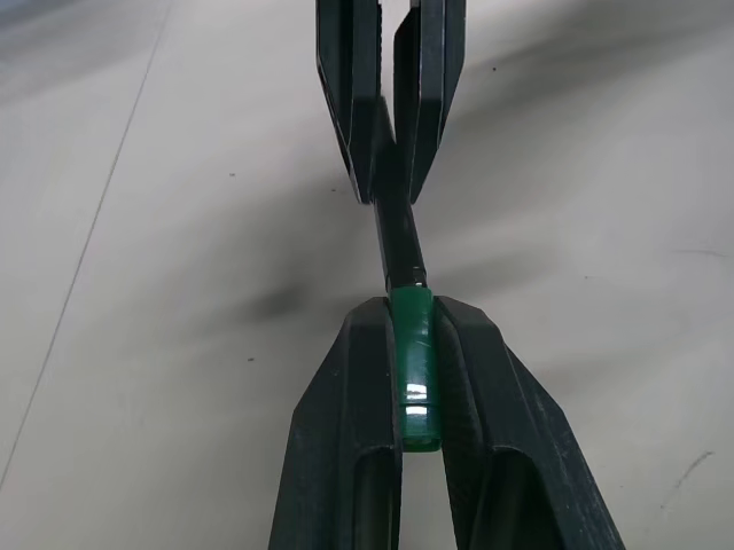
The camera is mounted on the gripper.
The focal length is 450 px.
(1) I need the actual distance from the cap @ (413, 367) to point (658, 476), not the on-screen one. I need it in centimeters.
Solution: 9.5 centimeters
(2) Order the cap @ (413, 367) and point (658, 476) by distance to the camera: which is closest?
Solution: the cap @ (413, 367)
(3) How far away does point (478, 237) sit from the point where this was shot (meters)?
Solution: 0.187 meters
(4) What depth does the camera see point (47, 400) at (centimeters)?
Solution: 21.4 centimeters
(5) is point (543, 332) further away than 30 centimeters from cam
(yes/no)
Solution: no
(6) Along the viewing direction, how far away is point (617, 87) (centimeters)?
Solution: 21.5 centimeters
